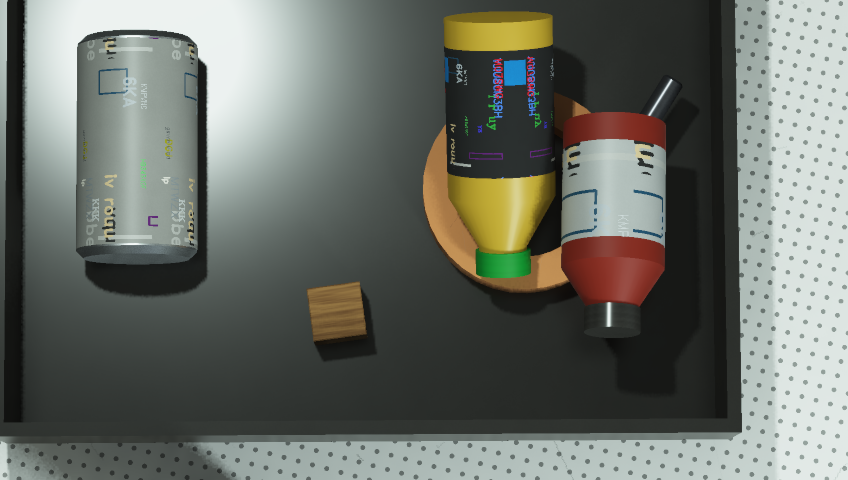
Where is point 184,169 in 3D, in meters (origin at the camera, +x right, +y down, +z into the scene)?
(-0.130, -0.038, 1.784)

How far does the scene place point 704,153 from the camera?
183.8 centimetres

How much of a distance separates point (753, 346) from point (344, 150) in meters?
0.253

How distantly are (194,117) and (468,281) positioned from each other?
17.8cm

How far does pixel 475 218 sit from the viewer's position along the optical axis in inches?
69.59

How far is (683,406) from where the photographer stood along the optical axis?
182.2 cm

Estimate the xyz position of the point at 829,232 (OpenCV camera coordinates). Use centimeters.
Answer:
(22.6, -0.4, 183.6)

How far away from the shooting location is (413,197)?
72.24 inches

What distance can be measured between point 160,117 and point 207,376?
0.151 m

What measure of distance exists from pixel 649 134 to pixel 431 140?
0.145m

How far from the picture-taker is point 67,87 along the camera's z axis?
1.841 meters

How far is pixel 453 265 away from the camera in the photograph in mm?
1831

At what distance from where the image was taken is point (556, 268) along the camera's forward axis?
1807 mm

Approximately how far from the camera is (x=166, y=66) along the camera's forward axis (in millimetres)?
1782
